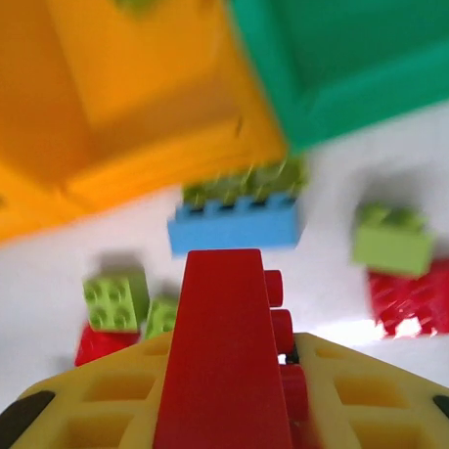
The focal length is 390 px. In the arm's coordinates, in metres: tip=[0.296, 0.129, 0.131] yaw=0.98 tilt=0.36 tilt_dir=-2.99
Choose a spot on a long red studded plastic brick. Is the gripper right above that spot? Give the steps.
Long red studded plastic brick: pixel (219, 322)
Where the gripper would land: (288, 248)
Gap right in the picture ≈ 0.001 m
Gap up in the picture ≈ 0.017 m (measured parallel to the ground, though from here the point appears below the landing spot)
Picture right, in the arm's axes = (cos(yaw), sin(yaw)) = (cos(0.98), sin(0.98)) = (0.557, 0.830)
Picture up, in the arm's axes = (-sin(yaw), cos(yaw)) = (-0.830, 0.557)
Move = gap right · picture right + gap up · picture up = 0.001 · (0.557, 0.830) + 0.017 · (-0.830, 0.557) = (-0.014, 0.010) m
Goal = tip + move = (0.296, 0.129) + (-0.014, 0.010) = (0.282, 0.139) m
Length of the move = √((-0.014)² + 0.010²) = 0.017 m
Lined up (within 0.02 m)? 0.017 < 0.02, so yes
